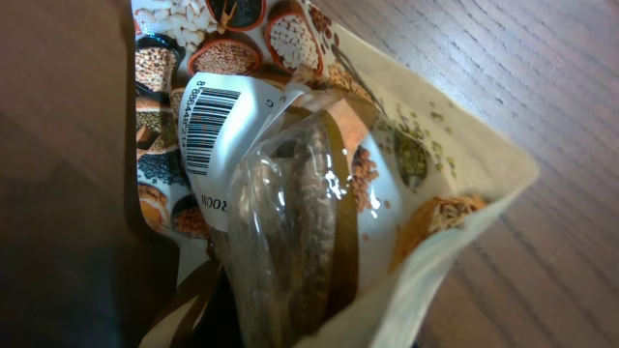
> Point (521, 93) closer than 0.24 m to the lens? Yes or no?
Yes.
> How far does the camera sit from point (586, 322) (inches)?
Approximately 5.1 in.
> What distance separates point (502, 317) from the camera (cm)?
Approximately 12.4 cm.
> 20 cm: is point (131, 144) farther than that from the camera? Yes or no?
No.
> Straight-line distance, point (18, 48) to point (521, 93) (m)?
Approximately 0.180 m.
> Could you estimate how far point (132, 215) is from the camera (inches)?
Approximately 4.1 in.
